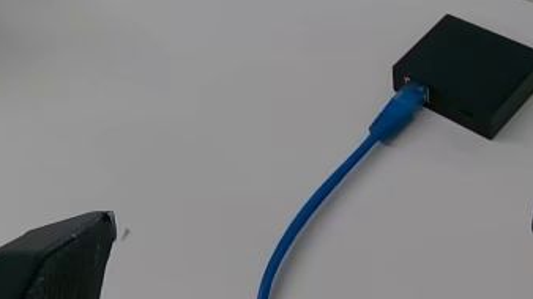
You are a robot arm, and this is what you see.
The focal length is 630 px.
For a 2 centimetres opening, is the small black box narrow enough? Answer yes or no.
No
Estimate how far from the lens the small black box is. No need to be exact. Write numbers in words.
Twenty-seven centimetres
